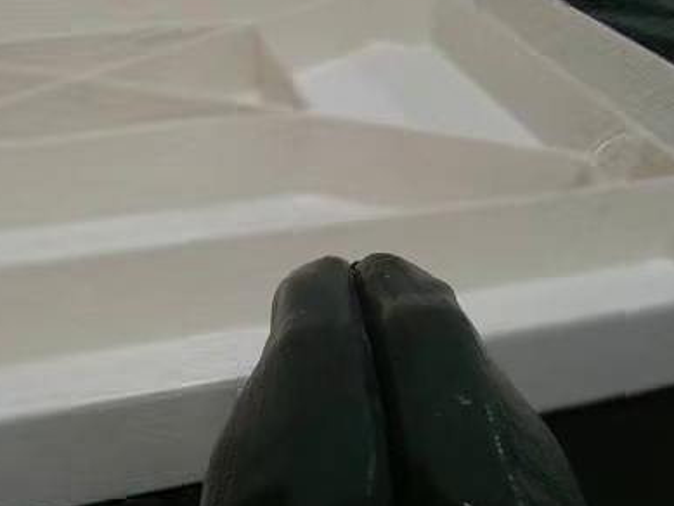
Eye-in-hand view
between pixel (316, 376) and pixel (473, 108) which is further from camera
pixel (473, 108)

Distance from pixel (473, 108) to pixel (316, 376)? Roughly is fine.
about 27 cm

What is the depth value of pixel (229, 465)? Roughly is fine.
about 6 cm

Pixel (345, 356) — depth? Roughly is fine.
about 7 cm

